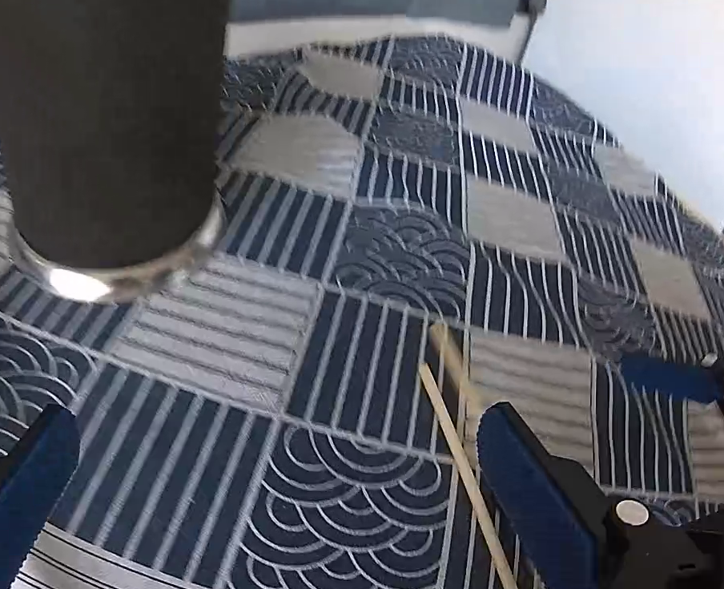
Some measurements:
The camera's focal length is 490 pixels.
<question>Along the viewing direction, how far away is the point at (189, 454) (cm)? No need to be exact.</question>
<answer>16 cm.</answer>
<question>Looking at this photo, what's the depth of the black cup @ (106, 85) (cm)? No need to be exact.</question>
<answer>14 cm.</answer>
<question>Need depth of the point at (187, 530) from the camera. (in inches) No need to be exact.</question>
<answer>6 in.</answer>
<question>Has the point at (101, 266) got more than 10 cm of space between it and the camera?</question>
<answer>Yes.</answer>
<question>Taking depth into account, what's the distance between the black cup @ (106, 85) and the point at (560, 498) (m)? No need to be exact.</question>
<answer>0.17 m.</answer>
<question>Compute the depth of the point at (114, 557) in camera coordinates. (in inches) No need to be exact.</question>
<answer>5 in.</answer>
